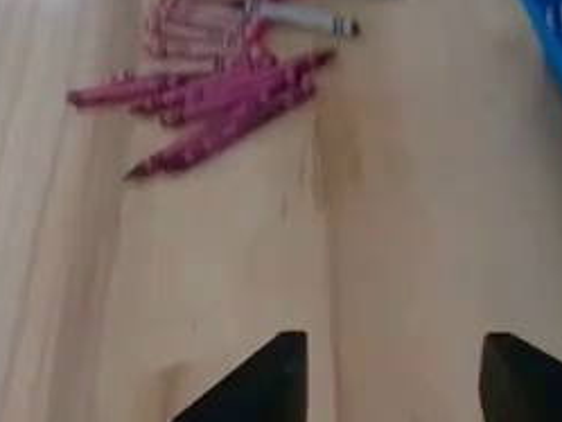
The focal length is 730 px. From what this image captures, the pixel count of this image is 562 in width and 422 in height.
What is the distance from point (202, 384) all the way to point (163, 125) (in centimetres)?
16.0

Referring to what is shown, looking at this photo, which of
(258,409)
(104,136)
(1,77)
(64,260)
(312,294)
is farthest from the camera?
(1,77)

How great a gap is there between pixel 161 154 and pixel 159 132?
0.03m

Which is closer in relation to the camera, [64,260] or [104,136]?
[64,260]

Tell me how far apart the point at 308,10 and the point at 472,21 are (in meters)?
0.10

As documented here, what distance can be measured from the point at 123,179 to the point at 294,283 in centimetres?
13.0

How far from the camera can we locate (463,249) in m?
0.31

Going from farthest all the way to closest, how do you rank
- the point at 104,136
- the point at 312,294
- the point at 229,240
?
the point at 104,136
the point at 229,240
the point at 312,294

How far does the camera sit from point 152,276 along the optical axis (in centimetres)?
36.2

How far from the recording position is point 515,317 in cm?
28.4

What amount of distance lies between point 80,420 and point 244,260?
10.3 centimetres

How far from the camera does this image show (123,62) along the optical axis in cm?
46.9

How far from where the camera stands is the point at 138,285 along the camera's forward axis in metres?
0.36

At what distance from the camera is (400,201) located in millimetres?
335

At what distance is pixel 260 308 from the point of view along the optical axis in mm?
329

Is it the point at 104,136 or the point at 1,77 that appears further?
the point at 1,77

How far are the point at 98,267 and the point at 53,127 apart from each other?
120mm

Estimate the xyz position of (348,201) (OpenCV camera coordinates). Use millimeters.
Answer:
(32, -4, 345)

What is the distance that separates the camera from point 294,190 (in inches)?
14.21

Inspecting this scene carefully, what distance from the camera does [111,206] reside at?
1.311 feet

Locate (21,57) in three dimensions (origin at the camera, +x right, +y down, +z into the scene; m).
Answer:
(-0.174, -0.103, 0.512)

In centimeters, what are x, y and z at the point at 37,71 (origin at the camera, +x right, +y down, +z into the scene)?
(-15.9, -9.1, 49.6)
